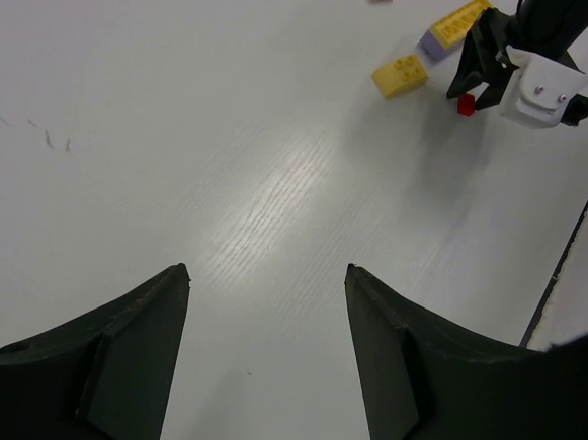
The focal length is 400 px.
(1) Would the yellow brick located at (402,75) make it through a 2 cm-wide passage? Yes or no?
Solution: No
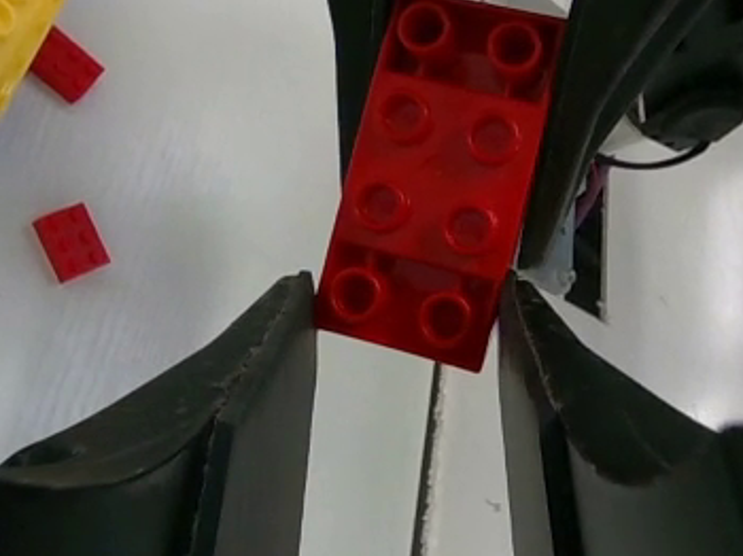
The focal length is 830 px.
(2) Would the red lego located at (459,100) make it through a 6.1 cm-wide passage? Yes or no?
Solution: Yes
